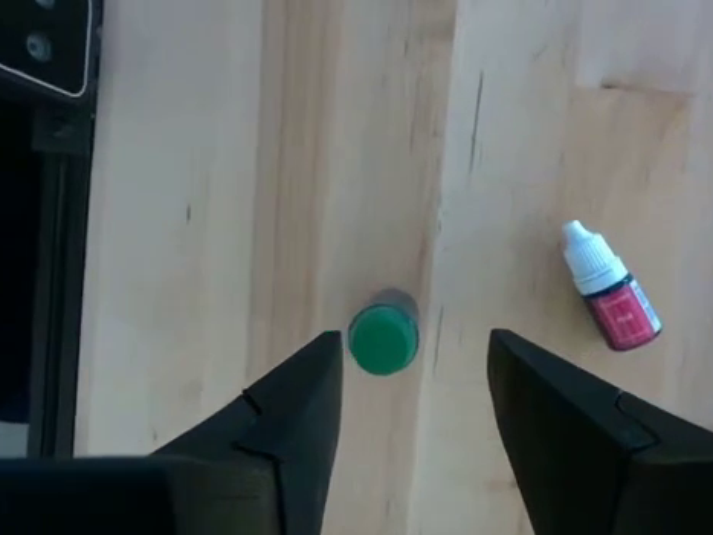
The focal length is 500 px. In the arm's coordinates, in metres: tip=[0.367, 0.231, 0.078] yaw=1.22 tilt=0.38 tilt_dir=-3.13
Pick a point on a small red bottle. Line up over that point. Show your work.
Small red bottle: at (609, 288)
Where the gripper would land: (434, 320)
Offset right in the image ~ 0.059 m
Offset up in the image ~ 0.013 m
Image right, in the arm's axes = (cos(yaw), sin(yaw)) = (cos(1.22), sin(1.22)) = (0.344, 0.939)
Image up, in the arm's axes = (-sin(yaw), cos(yaw)) = (-0.939, 0.344)
Move = offset right * image right + offset up * image up = 0.059 * (0.344, 0.939) + 0.013 * (-0.939, 0.344) = (0.008, 0.060) m
Target = tip + move = (0.367, 0.231) + (0.008, 0.060) = (0.375, 0.291) m
Length of the move = sqrt(0.008**2 + 0.060**2) = 0.061 m
Lined up to begin with (within 0.02 m)? 0.061 >= 0.02, so no
